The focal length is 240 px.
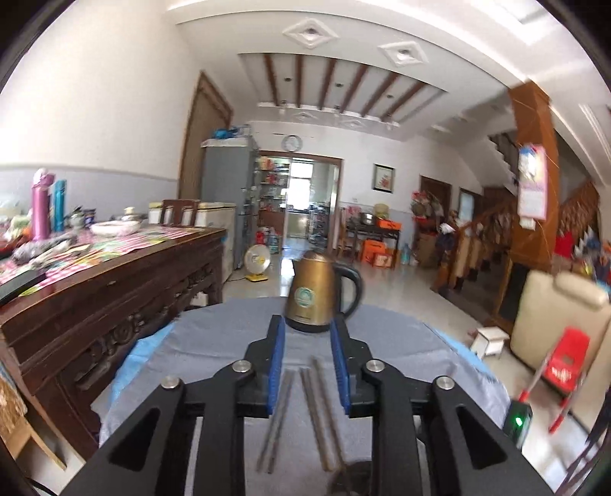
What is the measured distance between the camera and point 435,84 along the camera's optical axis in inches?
72.44

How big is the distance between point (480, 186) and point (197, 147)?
6.15 m

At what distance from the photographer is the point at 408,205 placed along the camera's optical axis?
4.62 m

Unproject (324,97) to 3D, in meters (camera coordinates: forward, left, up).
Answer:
(3.018, -0.313, 2.600)

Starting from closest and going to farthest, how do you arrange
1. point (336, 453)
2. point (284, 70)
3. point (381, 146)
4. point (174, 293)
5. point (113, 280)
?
point (336, 453), point (113, 280), point (174, 293), point (284, 70), point (381, 146)

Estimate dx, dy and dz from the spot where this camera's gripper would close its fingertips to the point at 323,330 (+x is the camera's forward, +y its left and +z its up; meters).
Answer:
(0.487, -0.052, -0.151)

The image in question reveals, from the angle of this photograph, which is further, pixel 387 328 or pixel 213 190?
pixel 213 190

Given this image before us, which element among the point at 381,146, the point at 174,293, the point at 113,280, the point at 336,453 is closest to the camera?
the point at 336,453

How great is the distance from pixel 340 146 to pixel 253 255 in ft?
10.29

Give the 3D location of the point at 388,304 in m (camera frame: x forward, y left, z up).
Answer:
(2.409, -0.918, -0.463)

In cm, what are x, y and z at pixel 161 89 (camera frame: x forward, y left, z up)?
(138.0, 129.3, 155.7)

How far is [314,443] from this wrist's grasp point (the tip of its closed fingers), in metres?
0.28

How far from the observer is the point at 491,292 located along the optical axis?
2165mm

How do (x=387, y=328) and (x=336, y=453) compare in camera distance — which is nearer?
(x=336, y=453)

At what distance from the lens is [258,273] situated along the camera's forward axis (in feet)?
8.95

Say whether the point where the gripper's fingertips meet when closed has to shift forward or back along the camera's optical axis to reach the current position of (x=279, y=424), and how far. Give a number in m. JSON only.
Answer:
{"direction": "forward", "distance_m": 0.175}

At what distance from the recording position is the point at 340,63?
6.673 feet

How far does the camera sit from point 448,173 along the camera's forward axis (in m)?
4.41

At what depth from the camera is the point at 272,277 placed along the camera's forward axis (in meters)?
2.93

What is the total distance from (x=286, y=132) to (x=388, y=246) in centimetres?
309.2

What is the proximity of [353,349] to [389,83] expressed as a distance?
3.36 meters

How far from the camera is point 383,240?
442.4 centimetres

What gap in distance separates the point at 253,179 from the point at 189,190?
3.610 feet

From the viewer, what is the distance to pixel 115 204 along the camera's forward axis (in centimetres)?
128.0

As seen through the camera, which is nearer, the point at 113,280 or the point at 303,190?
the point at 113,280

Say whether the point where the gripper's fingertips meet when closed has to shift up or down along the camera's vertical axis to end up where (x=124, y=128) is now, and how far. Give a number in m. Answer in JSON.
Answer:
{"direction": "up", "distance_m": 1.030}

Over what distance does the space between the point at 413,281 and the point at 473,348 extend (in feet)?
6.68
